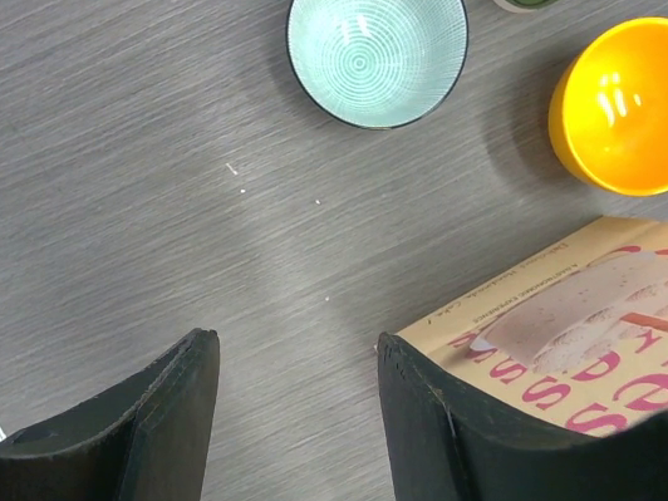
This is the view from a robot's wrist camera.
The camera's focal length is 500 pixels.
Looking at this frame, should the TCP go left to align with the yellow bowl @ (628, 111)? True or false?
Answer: False
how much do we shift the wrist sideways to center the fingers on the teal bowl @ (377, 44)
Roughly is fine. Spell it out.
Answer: Right five centimetres
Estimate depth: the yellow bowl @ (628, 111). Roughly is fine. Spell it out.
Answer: Thirty-five centimetres
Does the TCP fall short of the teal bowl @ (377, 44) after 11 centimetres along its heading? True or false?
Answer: True
